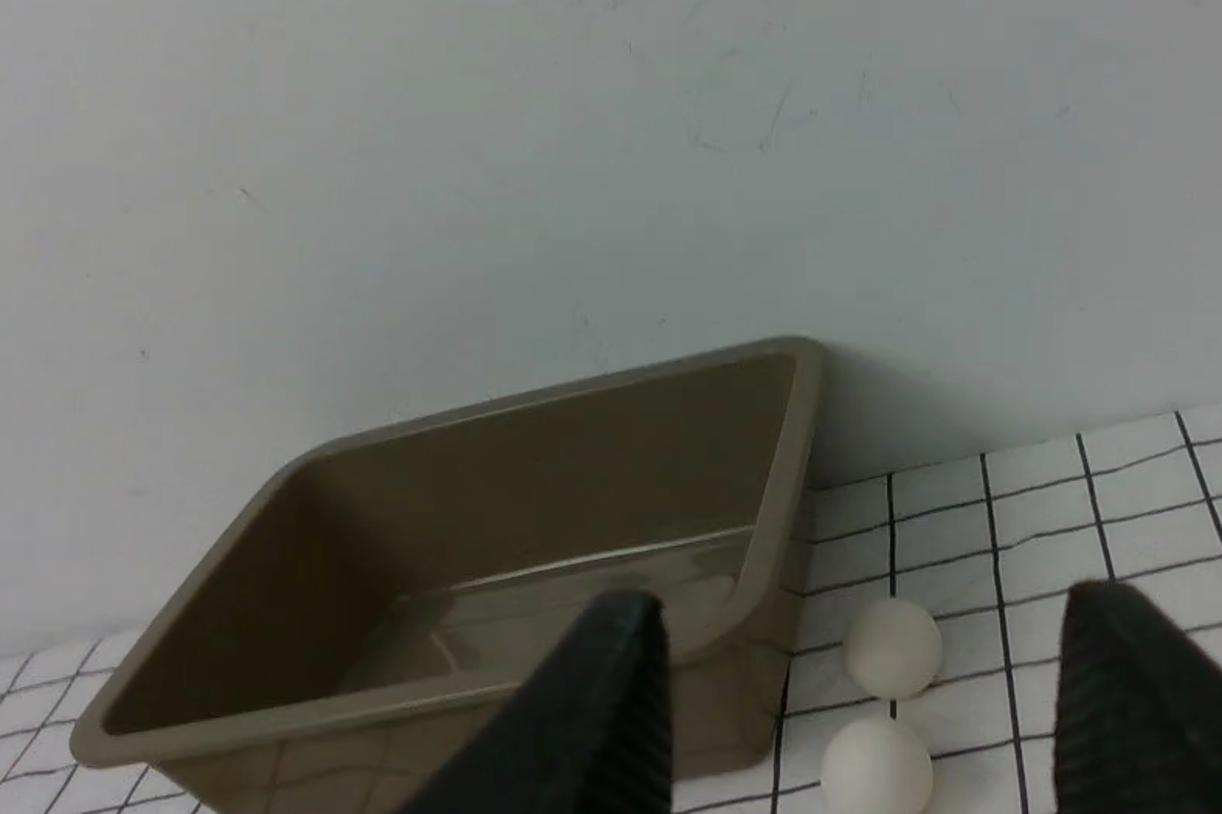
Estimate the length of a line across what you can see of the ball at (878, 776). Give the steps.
Actual size: about 3.9 cm
Opposite edges: (822, 776), (932, 776)
Apparent size = 932 - 822 = 110 px
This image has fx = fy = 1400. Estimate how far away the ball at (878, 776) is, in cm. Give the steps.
Depth = focal length * actual size / apparent size = 1400 * 3.9 / 110 = 49.6 cm
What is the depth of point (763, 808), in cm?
53.2
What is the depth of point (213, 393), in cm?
72.8
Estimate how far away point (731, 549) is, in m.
0.693
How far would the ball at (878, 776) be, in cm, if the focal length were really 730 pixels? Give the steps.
Depth = focal length * actual size / apparent size = 730 * 3.9 / 110 = 25.9 cm
